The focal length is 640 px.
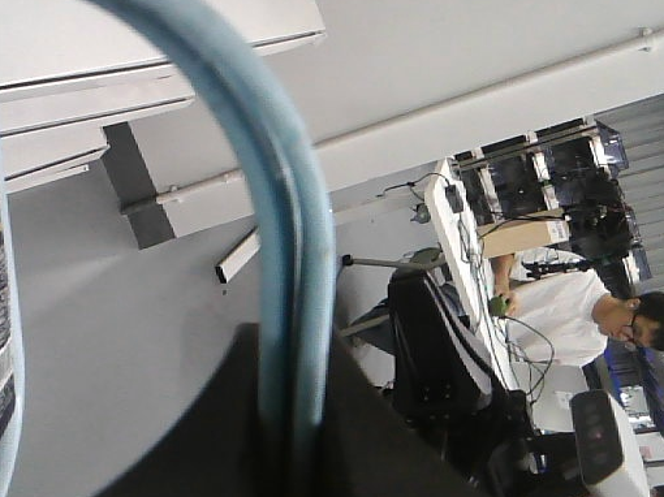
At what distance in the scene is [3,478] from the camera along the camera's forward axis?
221 mm

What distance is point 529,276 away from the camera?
2.22 meters

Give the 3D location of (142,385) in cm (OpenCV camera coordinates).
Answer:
(-46.4, 33.6, 158.2)

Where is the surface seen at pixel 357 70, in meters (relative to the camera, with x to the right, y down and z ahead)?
(0.052, -0.360, 1.290)

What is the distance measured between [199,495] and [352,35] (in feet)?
4.16

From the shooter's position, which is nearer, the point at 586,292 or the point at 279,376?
the point at 279,376

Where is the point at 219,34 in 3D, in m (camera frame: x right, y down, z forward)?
(-0.015, -0.028, 0.082)

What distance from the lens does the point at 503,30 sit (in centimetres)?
121.6

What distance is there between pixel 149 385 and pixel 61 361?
0.29m

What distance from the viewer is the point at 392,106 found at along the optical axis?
4.339 feet

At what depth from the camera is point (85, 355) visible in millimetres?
1425

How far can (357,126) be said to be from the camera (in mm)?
1356

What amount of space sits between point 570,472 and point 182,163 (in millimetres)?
1283

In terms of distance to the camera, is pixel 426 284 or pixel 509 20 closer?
pixel 426 284

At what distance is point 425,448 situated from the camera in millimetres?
78

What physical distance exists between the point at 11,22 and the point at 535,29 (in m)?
1.00

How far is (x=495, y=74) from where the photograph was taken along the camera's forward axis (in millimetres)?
1264

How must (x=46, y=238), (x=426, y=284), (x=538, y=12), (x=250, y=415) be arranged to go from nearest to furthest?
1. (x=250, y=415)
2. (x=426, y=284)
3. (x=538, y=12)
4. (x=46, y=238)

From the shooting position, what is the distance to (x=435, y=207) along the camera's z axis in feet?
5.75

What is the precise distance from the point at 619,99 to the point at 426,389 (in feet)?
3.52

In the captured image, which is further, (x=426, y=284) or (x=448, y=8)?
(x=448, y=8)

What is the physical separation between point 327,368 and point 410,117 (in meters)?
1.28

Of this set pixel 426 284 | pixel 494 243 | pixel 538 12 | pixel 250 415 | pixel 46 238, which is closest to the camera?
pixel 250 415
